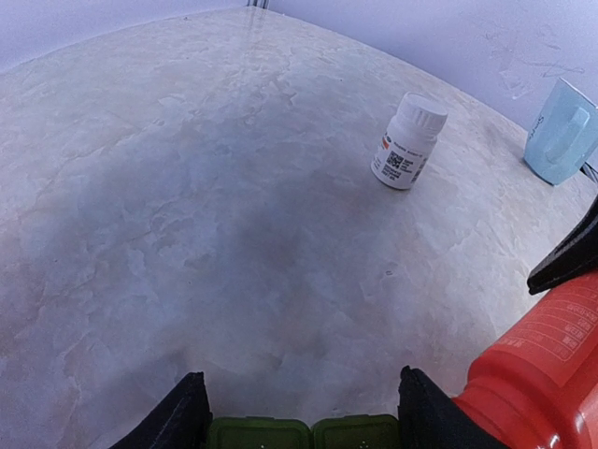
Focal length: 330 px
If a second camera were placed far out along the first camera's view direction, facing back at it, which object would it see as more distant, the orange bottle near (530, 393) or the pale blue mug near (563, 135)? the orange bottle
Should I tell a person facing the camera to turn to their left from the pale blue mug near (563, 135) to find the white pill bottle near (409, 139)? no
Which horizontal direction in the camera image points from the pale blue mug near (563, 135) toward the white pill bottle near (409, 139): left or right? left
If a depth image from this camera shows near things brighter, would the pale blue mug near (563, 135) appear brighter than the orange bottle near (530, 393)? no
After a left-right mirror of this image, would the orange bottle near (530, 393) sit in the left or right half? left
